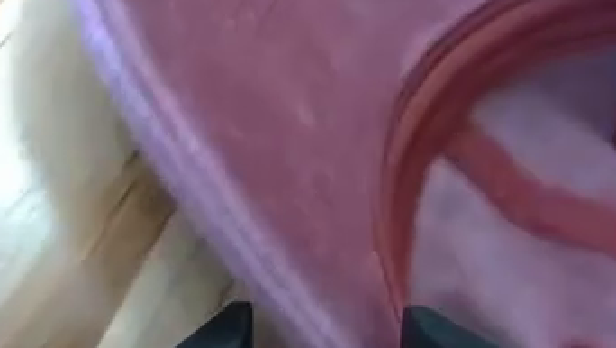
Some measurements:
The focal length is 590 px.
**What's the distance from my viewpoint to the surface at (x=431, y=136)? (Unit: cm) No need to be exact. Answer in JSON.**
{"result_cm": 15}

**How far off is the surface at (x=188, y=240) from whoever took this picture? (Unit: cm) No need to be exact. Answer in JSON.**
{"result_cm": 11}

**Measure the straight-line distance from the surface at (x=431, y=136) to the surface at (x=67, y=112). (Unit: cm) No need to be exact. Answer in JSON.**
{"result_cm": 9}

**How much is the distance from the surface at (x=99, y=204) to the surface at (x=188, y=240)? (Unit: cm) No need to be exact. Answer in JSON.**
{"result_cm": 2}

**Estimate the camera's range to the surface at (x=442, y=24). (Unit: cm) No need to be exact. Answer in JSON.**
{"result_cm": 15}

